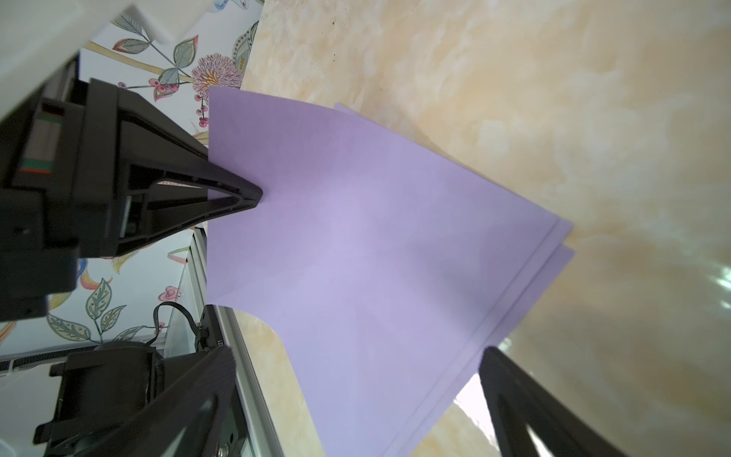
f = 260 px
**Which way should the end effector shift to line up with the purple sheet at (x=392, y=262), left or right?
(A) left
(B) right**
B

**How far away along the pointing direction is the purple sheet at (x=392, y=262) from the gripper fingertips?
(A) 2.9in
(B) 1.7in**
A

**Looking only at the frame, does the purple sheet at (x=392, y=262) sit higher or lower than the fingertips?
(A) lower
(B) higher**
B

